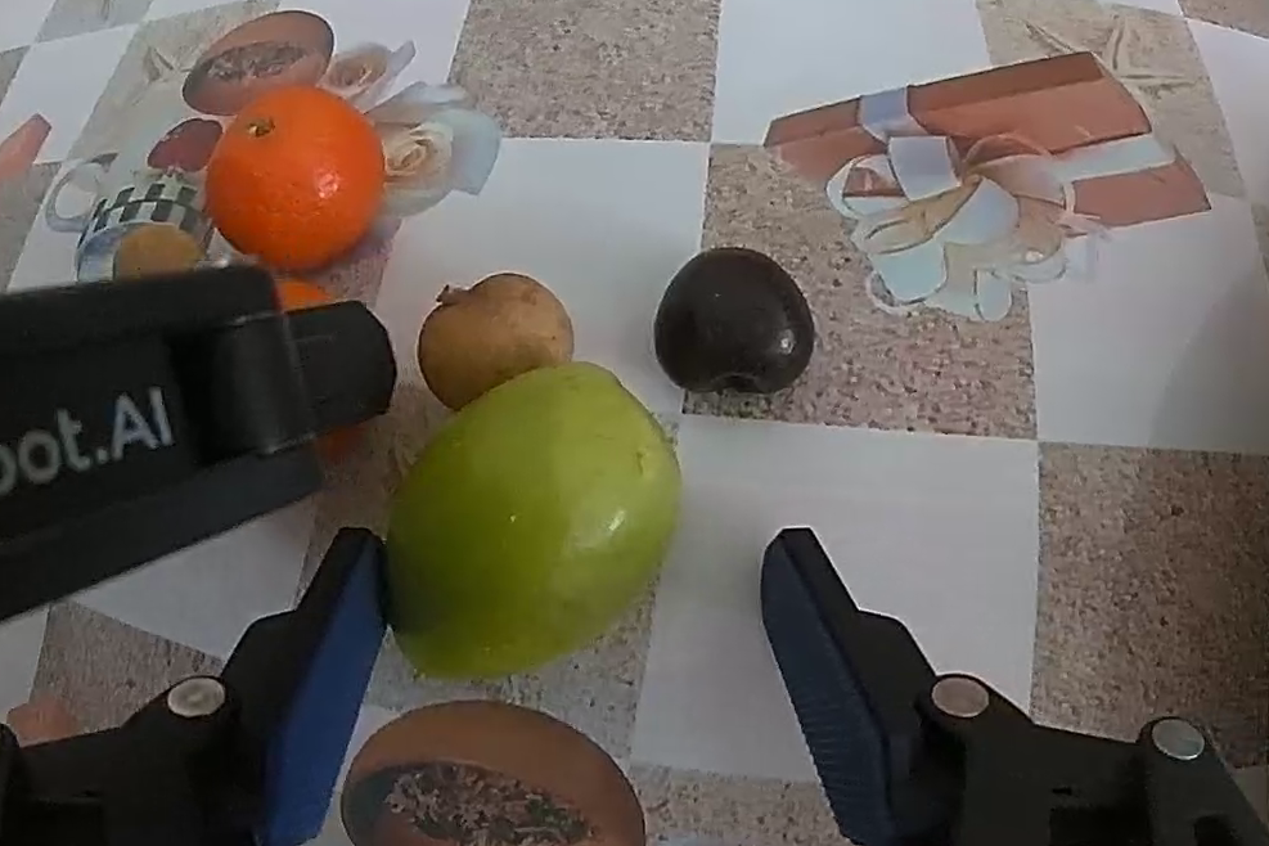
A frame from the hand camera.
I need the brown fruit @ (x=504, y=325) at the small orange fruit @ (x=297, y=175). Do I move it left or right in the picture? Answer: Left.
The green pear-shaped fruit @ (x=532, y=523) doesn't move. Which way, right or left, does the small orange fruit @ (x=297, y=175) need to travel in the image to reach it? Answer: Right.
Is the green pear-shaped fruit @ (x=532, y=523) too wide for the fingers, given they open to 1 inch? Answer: Yes.
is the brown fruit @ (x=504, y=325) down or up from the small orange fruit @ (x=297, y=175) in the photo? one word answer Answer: Down.
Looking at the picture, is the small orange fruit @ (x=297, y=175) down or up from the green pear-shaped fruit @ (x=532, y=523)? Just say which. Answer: Up.
